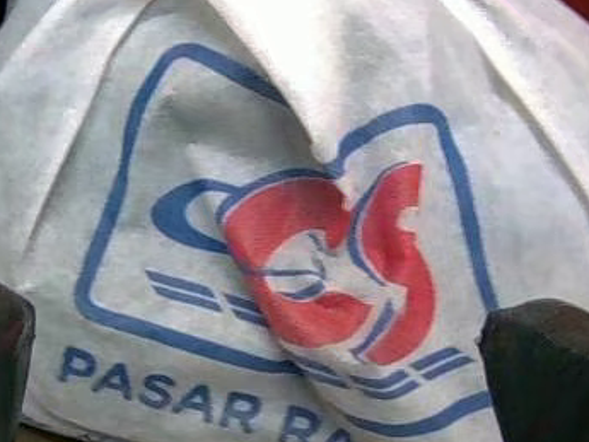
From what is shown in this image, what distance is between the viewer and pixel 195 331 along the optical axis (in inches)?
9.02

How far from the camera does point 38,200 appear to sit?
22.1 cm

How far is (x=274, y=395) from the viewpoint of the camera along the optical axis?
0.235m

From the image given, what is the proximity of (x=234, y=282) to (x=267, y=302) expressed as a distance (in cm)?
1.4

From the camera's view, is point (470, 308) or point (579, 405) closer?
point (579, 405)

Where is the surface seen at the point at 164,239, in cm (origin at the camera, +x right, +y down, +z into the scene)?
(-4.3, 0.6, 22.7)

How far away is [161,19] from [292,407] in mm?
139

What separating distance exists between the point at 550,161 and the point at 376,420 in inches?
4.48

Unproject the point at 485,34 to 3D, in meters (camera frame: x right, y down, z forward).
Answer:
(0.069, -0.067, 0.272)

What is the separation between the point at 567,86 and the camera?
28.8 centimetres

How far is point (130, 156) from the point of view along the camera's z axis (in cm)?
22.6

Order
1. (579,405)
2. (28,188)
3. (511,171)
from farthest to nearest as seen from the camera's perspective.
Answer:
(511,171), (28,188), (579,405)

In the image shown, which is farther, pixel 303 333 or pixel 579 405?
pixel 303 333

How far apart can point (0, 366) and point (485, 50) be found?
22.9cm

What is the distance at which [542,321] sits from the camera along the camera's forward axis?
0.301 feet

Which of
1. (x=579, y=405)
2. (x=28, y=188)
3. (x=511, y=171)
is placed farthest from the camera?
(x=511, y=171)

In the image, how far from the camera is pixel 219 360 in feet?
0.759

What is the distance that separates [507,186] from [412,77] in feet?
0.172

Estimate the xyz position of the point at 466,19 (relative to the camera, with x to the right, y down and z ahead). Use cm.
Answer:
(6.1, -7.2, 27.0)

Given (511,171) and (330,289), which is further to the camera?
(511,171)

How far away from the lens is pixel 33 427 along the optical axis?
247 mm

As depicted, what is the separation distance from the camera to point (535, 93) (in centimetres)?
27.2
